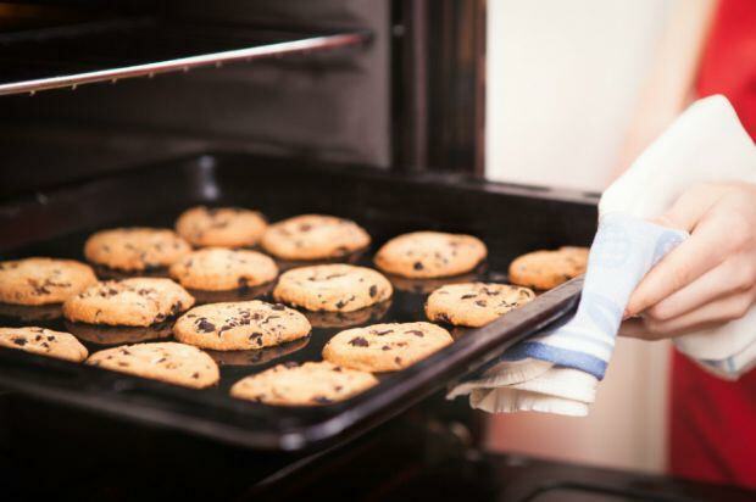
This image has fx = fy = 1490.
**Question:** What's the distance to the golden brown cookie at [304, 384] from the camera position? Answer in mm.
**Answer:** 786mm.

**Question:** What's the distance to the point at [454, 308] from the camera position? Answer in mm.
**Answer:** 927mm.

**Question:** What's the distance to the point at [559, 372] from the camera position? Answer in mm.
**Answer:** 829mm.

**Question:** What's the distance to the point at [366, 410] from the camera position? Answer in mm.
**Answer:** 695mm.

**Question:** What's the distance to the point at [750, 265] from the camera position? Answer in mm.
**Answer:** 865mm.

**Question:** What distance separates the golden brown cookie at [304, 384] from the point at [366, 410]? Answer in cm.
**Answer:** 9.7cm.

